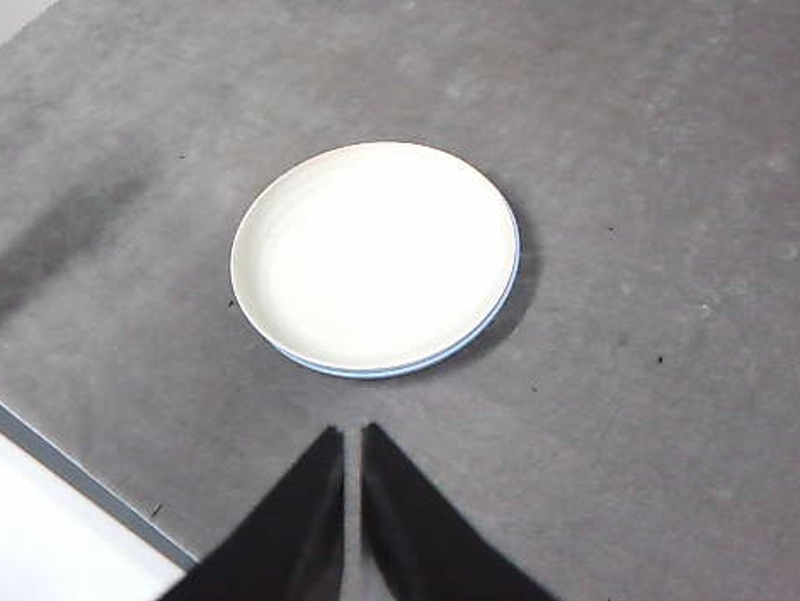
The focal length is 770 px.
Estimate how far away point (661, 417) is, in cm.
45.1
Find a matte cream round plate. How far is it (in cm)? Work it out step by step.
Pixel: (373, 257)
Edges: (281, 352), (469, 164)
Apparent span = √((469 − 281)² + (352 − 164)²) = 266 px
Real span ≈ 19.4 cm
Distance from the camera = focal length × real span ÷ apparent span = 770 × 19.4 ÷ 266 = 56.2 cm
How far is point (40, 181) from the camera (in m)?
0.70
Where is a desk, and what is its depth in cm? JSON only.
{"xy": [676, 116], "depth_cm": 58.4}
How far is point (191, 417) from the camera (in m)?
0.52
